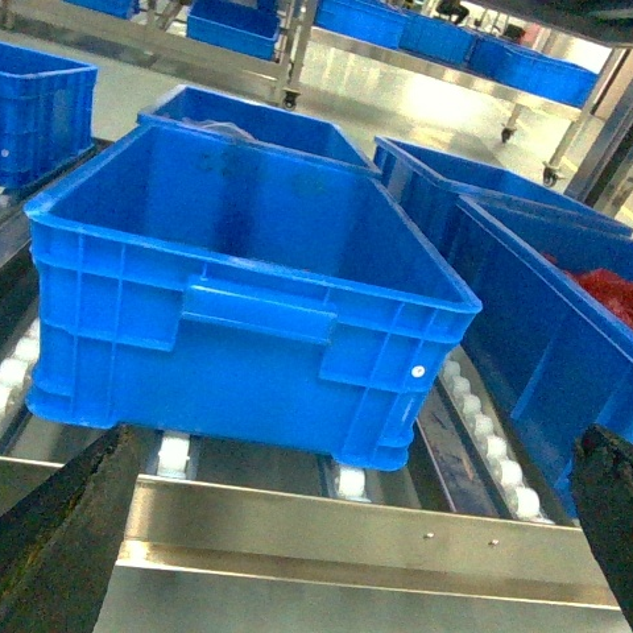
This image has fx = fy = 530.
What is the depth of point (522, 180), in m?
1.125
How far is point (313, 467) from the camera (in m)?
0.451
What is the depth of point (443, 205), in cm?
83.2
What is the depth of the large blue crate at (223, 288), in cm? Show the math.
Actual size ≈ 29.7 cm
Edges: (34, 260), (467, 325)
Apparent size = √((467 - 34)² + (325 - 260)²) = 438 px
Depth = focal length × actual size / apparent size = 530 × 29.7 / 438 = 35.9 cm
